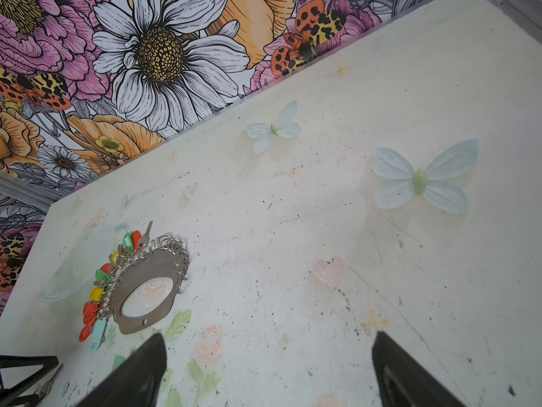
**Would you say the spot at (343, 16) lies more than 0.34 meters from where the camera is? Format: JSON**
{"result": true}

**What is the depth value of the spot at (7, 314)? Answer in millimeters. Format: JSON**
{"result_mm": 535}

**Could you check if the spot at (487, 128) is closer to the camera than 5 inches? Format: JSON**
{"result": false}

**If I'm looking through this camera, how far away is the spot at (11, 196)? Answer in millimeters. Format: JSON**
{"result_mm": 673}

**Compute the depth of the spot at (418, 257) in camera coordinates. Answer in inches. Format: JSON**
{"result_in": 9.0}

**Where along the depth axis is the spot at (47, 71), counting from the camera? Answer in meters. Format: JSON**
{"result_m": 0.454}

